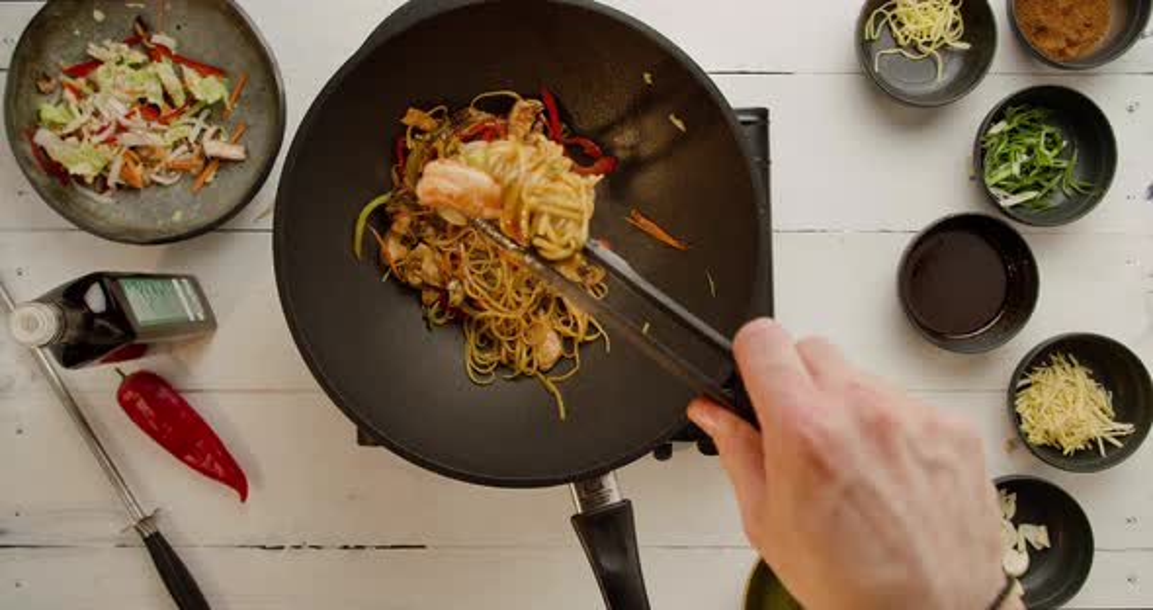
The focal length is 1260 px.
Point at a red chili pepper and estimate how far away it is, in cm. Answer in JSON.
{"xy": [178, 429], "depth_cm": 89.5}
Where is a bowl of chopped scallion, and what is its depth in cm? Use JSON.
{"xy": [1046, 155], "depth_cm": 92.1}
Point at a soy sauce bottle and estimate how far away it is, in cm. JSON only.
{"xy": [112, 317], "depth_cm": 81.5}
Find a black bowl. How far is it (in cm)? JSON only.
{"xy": [968, 282], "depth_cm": 92.7}
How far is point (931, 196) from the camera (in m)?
0.941
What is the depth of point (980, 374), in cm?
95.1
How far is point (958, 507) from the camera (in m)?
0.648
